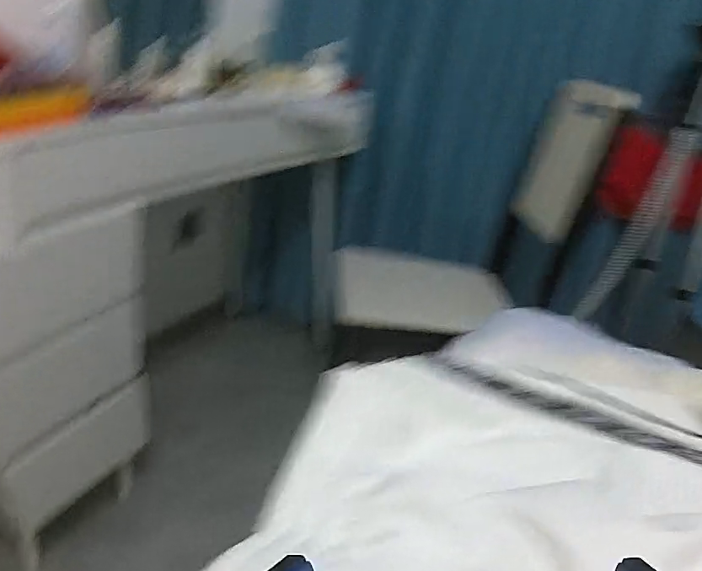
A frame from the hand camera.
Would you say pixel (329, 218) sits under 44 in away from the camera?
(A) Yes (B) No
(B)
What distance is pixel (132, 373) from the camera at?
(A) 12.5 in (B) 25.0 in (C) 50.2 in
(C)
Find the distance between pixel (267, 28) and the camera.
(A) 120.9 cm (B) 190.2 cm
(B)
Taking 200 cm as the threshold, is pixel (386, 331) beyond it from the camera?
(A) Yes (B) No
(B)
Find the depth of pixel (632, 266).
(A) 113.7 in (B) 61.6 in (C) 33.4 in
(B)
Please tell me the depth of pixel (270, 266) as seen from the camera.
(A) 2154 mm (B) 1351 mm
(A)
